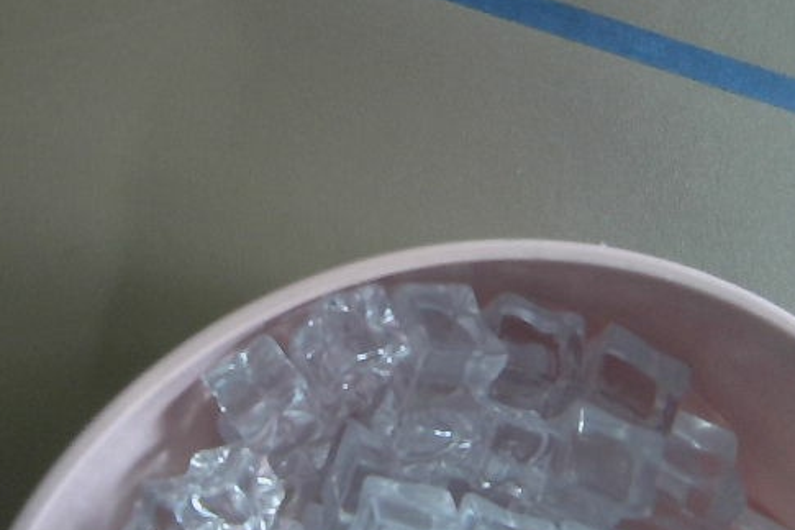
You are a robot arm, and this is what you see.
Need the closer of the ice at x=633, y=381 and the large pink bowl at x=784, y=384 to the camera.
the large pink bowl
